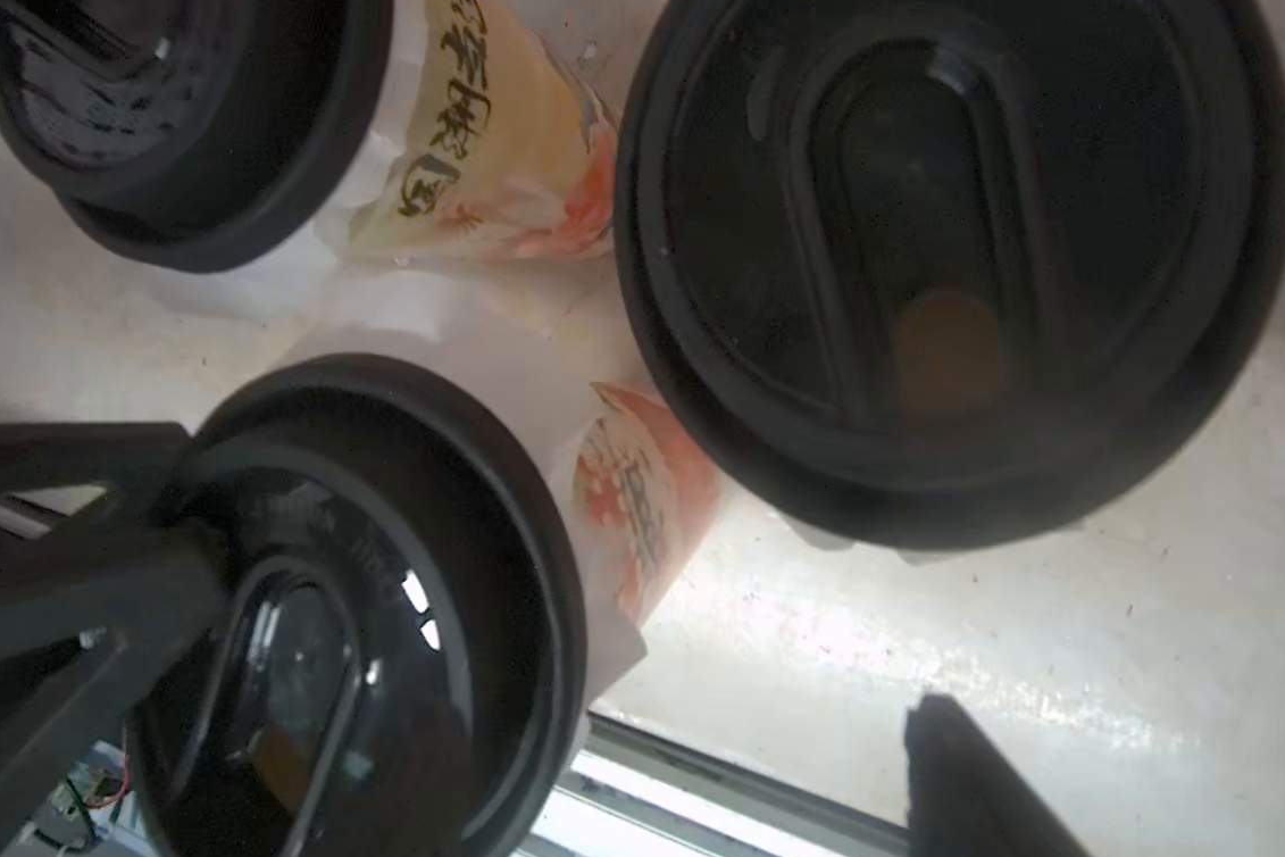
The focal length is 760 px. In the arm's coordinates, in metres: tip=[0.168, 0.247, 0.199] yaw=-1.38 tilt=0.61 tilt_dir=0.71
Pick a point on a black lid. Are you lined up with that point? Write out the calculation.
Black lid: at (954, 149)
Where the gripper would land if lowered straight down: (856, 517)
Error right in the image ≈ 0.032 m
Error up in the image ≈ 0.072 m
Image right, in the arm's axes = (cos(yaw), sin(yaw)) = (cos(-1.38), sin(-1.38)) = (0.190, -0.982)
Image up, in the arm's axes = (-sin(yaw), cos(yaw)) = (0.982, 0.190)
Move = error right * image right + error up * image up = 0.032 * (0.190, -0.982) + 0.072 * (0.982, 0.190) = (0.077, -0.018) m
Goal = tip + move = (0.168, 0.247) + (0.077, -0.018) = (0.245, 0.229) m
Length of the move = sqrt(0.077^2 + (-0.018)^2) = 0.079 m
Lined up (within 0.02 m)? 0.079 >= 0.02, so no
